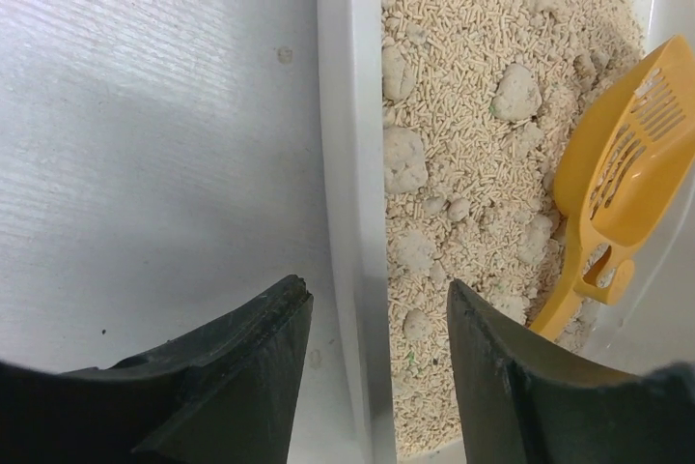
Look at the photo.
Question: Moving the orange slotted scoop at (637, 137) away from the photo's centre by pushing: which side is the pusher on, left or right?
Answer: left

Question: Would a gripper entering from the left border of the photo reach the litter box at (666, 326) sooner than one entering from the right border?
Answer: no

